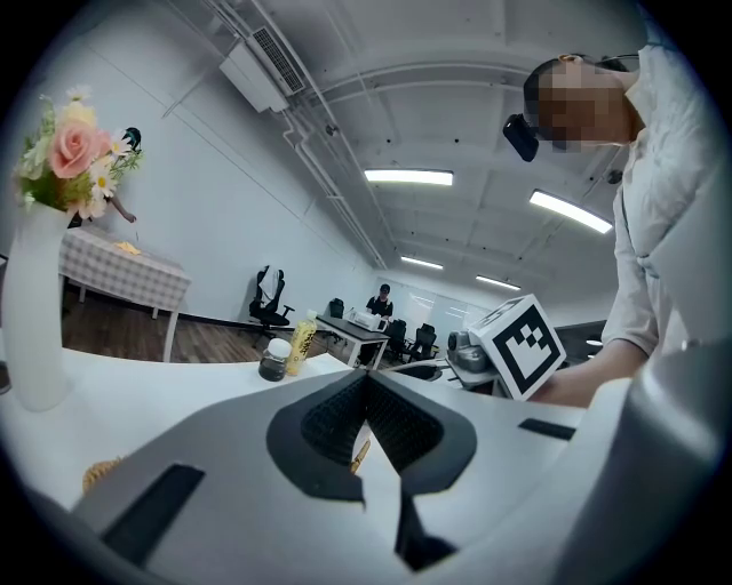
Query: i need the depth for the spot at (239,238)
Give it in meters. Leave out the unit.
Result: 2.07
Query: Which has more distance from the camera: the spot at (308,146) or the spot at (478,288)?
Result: spot at (478,288)
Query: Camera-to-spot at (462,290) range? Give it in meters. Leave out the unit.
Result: 5.14
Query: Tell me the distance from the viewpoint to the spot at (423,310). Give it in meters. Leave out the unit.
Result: 5.41
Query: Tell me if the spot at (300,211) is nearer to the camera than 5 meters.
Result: yes
